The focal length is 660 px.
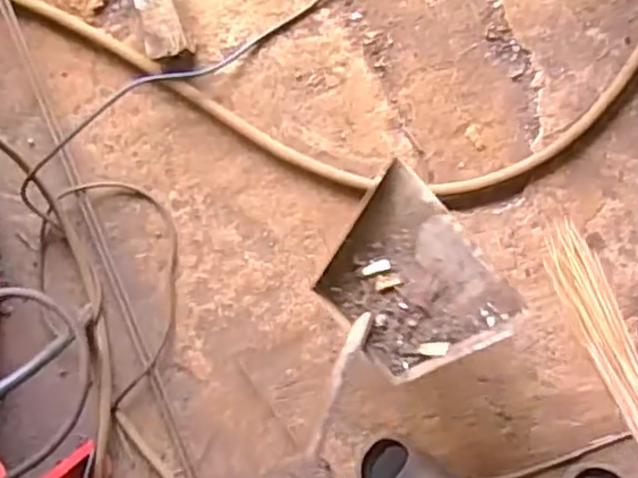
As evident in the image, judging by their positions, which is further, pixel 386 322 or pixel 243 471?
pixel 243 471

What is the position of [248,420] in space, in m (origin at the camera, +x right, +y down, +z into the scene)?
(-0.099, 0.263, 1.003)

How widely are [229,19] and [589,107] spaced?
1.711ft

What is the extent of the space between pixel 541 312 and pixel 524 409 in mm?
142

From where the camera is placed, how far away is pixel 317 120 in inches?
36.97

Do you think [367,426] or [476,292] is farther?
[367,426]

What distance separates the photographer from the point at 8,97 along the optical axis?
0.974 metres

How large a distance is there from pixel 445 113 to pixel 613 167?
0.818 feet

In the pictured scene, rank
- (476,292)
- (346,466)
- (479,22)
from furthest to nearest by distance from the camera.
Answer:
1. (346,466)
2. (479,22)
3. (476,292)

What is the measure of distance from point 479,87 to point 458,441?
502 millimetres

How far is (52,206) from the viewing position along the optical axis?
957 millimetres

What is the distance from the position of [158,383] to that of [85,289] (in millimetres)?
171

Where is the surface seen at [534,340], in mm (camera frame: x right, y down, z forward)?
(311, 144, 947)

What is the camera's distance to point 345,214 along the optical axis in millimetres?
955

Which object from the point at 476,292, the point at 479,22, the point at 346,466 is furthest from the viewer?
the point at 346,466

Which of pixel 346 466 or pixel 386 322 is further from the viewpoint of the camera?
pixel 346 466

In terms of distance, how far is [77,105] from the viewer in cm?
96.0

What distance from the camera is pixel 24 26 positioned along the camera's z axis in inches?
36.81

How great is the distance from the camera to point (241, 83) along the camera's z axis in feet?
3.082

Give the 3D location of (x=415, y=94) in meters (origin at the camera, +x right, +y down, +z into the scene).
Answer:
(0.139, -0.207, 0.925)

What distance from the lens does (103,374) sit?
0.986 meters

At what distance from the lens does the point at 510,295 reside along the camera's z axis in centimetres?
81.5

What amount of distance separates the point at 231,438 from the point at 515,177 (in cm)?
55.9
